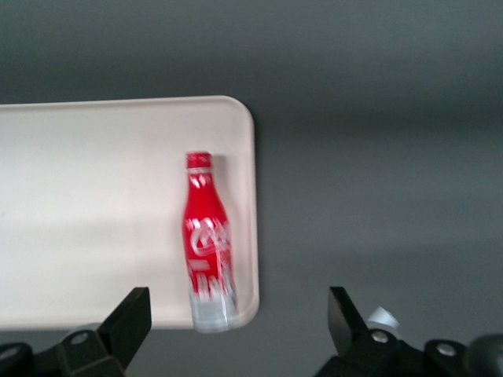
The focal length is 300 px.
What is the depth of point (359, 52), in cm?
35.6
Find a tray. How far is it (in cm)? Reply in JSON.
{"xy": [95, 195], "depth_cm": 37.1}
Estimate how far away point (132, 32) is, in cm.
36.1
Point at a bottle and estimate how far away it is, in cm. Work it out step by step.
Location: (205, 236)
Opposite edges: (197, 153), (216, 330)
Size in pixels = sqrt((216 - 197)^2 + (330 - 153)^2) = 178 px
Actual size: about 19.9 cm
Distance from the camera = focal length * actual size / size in pixels = 300 * 19.9 / 178 = 33.5 cm
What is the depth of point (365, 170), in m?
0.36
